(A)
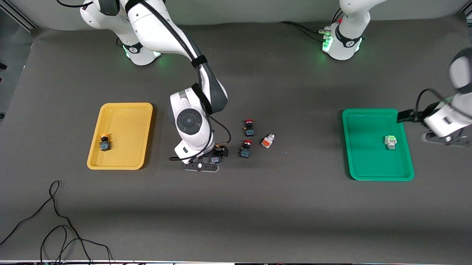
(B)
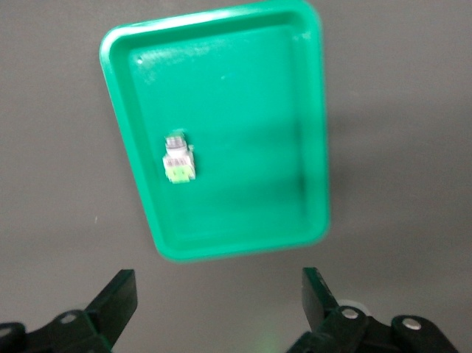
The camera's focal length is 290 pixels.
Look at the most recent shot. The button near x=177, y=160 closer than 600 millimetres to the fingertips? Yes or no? Yes.
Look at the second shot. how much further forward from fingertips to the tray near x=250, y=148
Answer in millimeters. ~257 millimetres.
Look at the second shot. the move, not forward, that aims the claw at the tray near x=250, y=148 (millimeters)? 28 millimetres to the right; 85 millimetres up.
